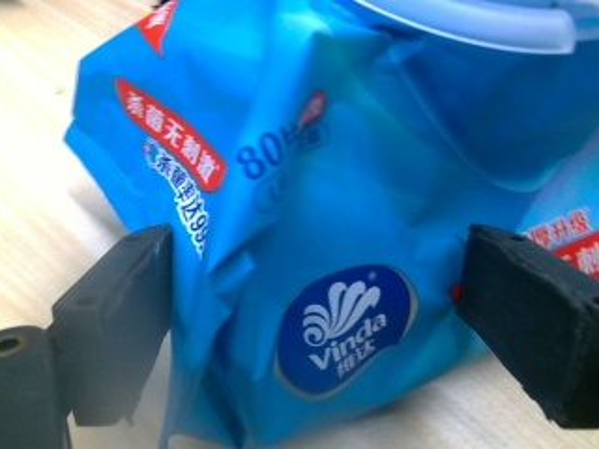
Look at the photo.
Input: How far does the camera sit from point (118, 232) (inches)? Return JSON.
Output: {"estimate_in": 5.7}
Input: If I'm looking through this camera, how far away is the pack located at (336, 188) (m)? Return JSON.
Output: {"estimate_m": 0.083}
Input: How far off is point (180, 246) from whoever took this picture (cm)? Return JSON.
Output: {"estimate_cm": 8.3}
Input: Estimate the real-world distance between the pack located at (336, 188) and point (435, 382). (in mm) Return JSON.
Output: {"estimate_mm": 75}
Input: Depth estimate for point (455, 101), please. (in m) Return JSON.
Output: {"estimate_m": 0.085}
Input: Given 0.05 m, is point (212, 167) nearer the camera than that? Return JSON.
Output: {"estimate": false}
